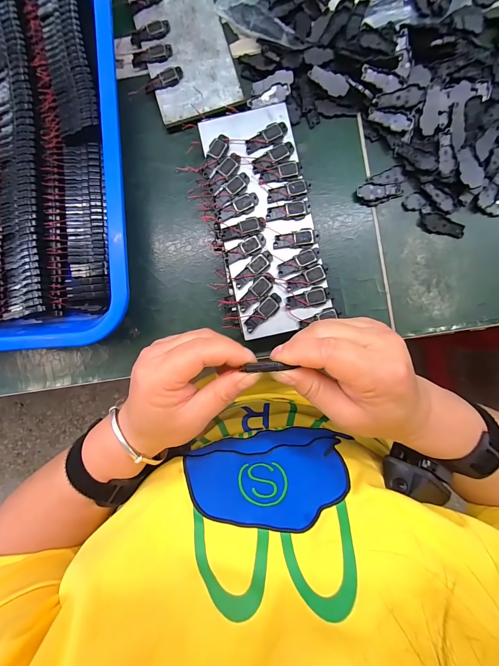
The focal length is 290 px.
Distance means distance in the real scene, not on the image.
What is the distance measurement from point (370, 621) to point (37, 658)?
18.0cm

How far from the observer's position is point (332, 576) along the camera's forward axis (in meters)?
0.190

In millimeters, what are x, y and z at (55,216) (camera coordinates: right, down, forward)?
(-183, -110, 256)

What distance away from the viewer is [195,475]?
223mm

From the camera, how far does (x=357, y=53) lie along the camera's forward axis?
0.266 metres

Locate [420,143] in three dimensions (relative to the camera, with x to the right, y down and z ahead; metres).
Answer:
(0.156, -0.177, 0.278)

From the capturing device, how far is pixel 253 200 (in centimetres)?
25.0

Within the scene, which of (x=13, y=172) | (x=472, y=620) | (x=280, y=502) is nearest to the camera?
(x=472, y=620)

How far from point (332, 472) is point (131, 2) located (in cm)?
47.0

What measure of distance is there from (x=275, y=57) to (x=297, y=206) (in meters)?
0.153

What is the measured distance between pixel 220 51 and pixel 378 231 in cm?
23.0

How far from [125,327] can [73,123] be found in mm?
186

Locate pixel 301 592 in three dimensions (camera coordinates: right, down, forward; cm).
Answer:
(3.1, 16.1, 18.6)

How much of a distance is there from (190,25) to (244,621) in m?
0.476

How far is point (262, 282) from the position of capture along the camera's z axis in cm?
24.8

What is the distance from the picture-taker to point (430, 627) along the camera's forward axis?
0.524 feet

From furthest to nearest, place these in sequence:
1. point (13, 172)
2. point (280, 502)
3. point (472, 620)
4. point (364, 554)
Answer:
point (13, 172)
point (280, 502)
point (364, 554)
point (472, 620)

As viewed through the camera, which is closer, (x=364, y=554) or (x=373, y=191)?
(x=364, y=554)

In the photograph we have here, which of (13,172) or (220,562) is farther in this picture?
(13,172)

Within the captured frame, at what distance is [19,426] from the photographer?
104.7cm

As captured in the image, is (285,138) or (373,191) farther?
(373,191)

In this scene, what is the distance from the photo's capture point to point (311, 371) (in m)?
0.194

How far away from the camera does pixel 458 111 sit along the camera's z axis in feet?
0.885
